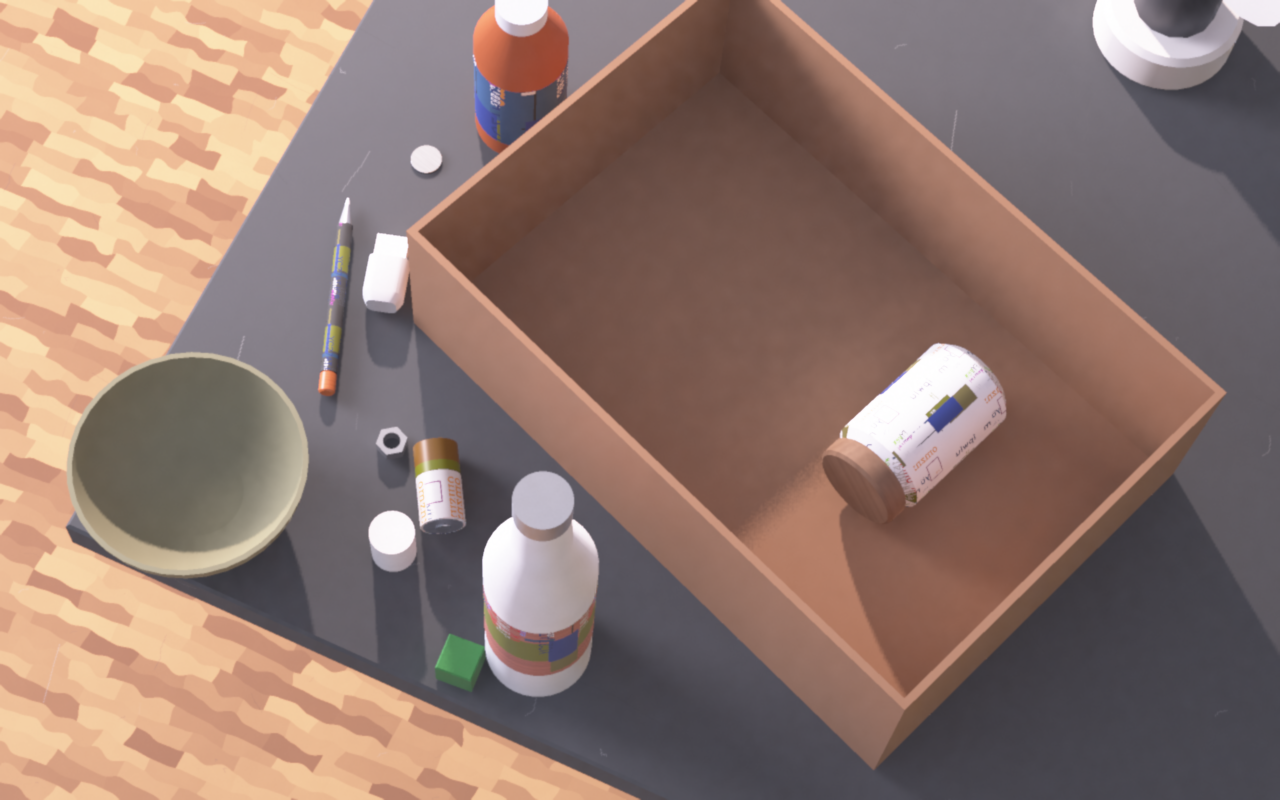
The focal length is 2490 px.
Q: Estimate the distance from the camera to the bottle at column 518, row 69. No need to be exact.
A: 1.5 meters
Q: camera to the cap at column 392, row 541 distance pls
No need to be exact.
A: 1.4 meters
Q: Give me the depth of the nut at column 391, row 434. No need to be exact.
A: 1.5 meters
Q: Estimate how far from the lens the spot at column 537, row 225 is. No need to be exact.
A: 1.5 meters
